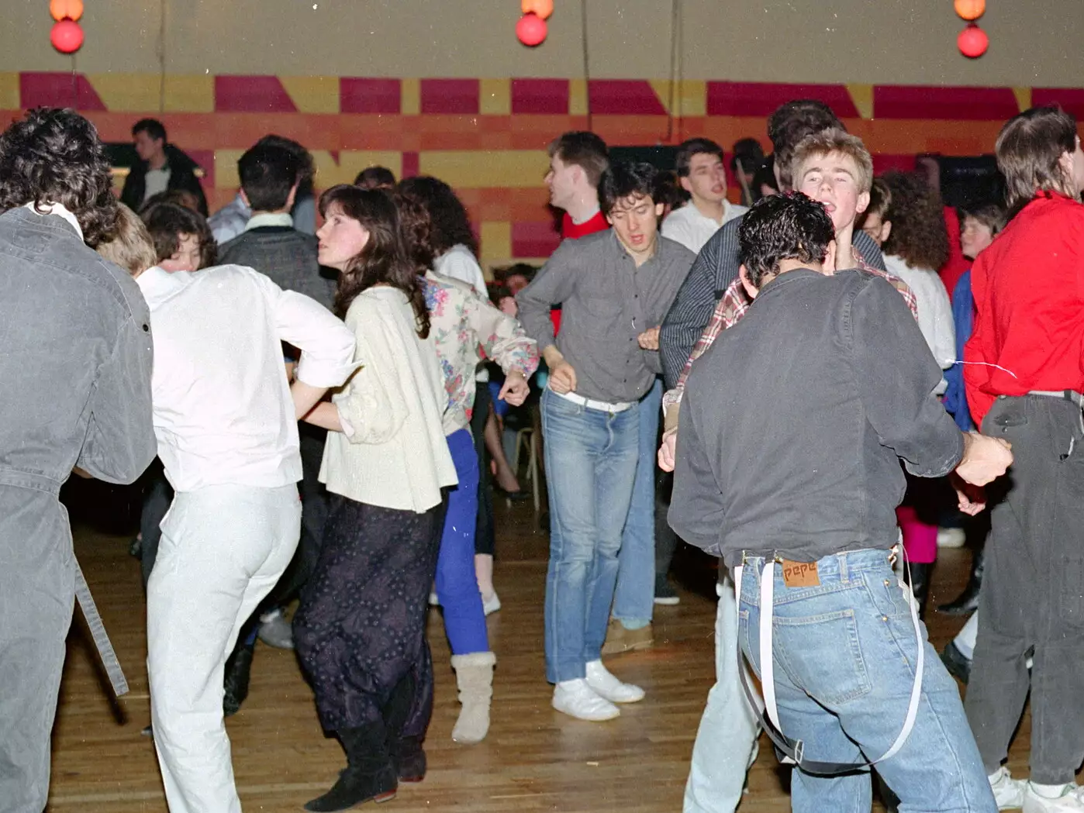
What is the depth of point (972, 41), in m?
9.97
